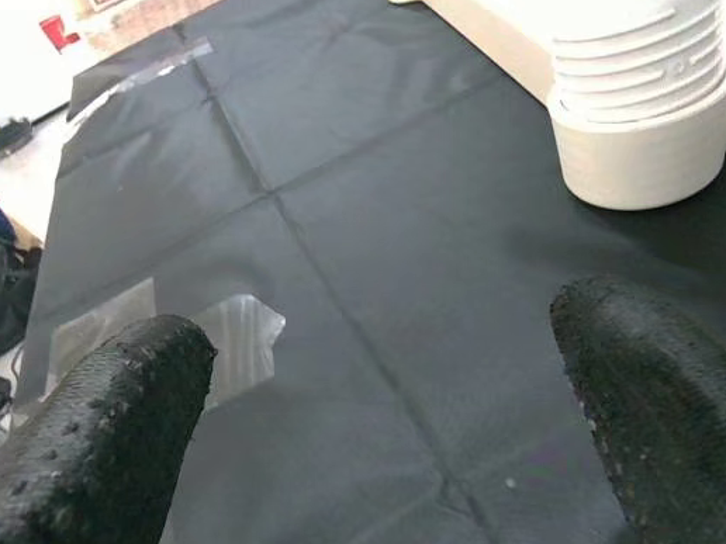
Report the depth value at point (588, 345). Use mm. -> 87 millimetres from the camera.
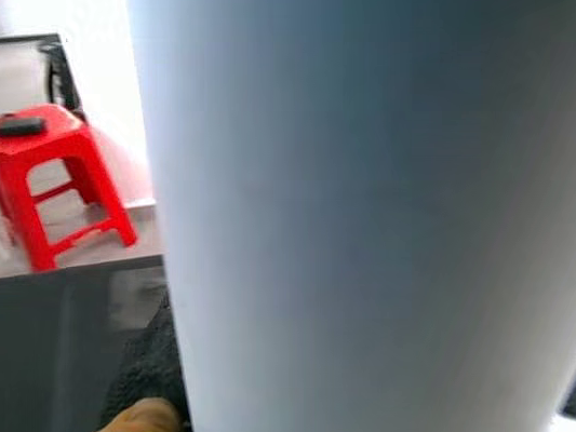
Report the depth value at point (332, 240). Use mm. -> 46 millimetres from the camera.
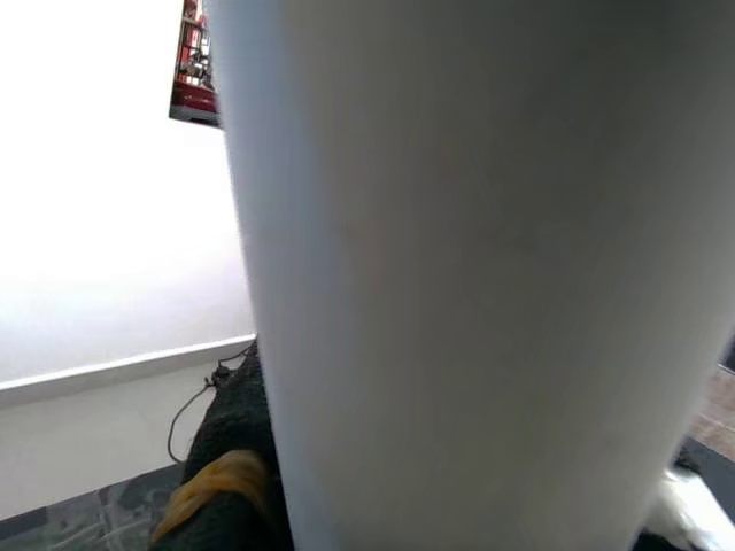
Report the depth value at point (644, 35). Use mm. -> 38 millimetres from the camera.
